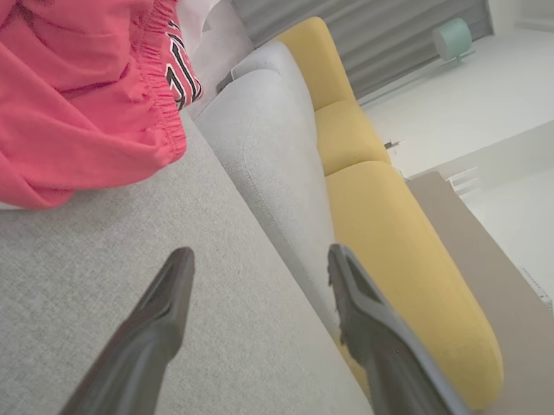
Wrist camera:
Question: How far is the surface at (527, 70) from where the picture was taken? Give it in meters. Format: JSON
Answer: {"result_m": 2.52}

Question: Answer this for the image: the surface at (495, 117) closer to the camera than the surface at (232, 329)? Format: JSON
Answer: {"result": false}

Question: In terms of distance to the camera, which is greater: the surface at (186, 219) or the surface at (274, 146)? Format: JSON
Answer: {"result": "surface at (274, 146)"}

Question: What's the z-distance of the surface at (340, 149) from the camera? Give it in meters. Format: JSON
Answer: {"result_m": 1.97}

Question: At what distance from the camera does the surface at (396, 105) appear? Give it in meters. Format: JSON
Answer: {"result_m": 3.15}

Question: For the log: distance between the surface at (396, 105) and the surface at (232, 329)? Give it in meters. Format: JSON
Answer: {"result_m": 3.22}

